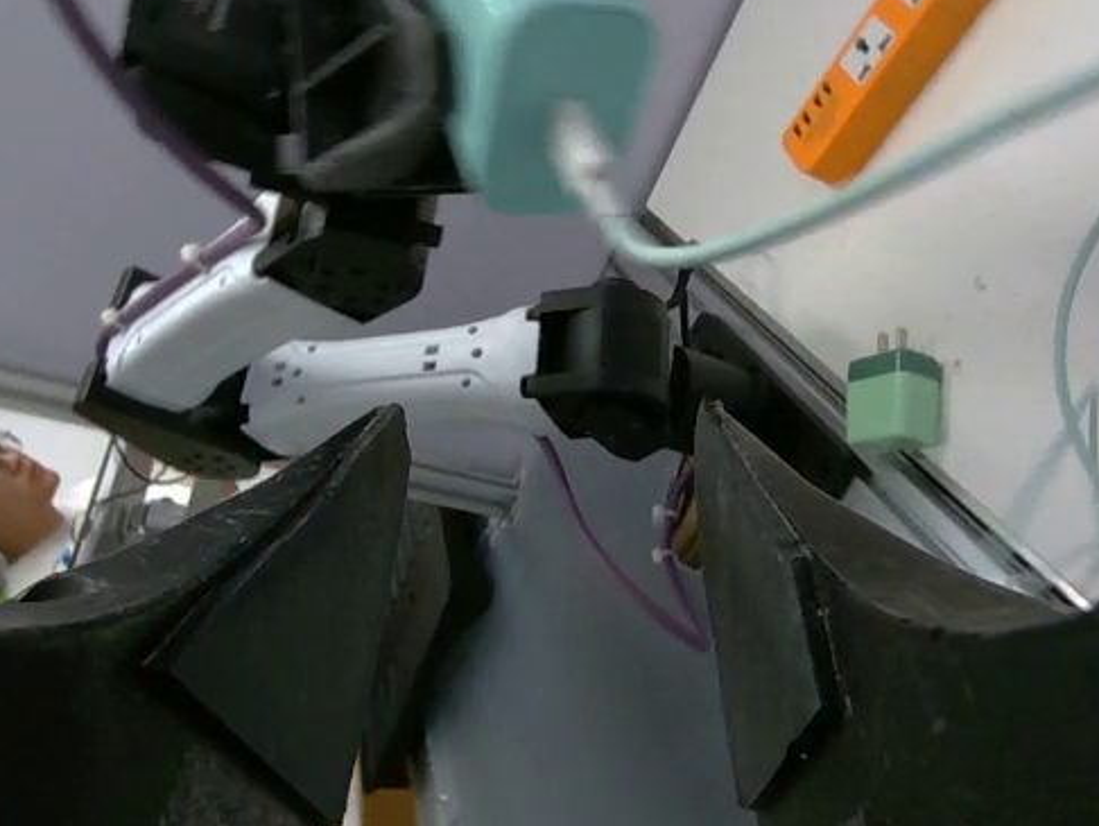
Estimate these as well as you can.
Query: Pretend the robot grabs the light blue plug located at 539,10 and brings it to the teal plug located at 894,388. Does the gripper carry it left or right in the frame?
1. right 2. left
Result: 1. right
Query: Camera-relative depth: does the light blue plug located at 539,10 move closer or farther to get to the teal plug located at 894,388?
1. farther 2. closer
Result: 1. farther
Query: Is the teal plug located at 894,388 more than 2 cm in width?
1. No 2. Yes
Result: 2. Yes
Query: To get the teal plug located at 894,388 to the light blue plug located at 539,10, which way does it have to go in the frame: down or up?
1. up 2. down
Result: 1. up
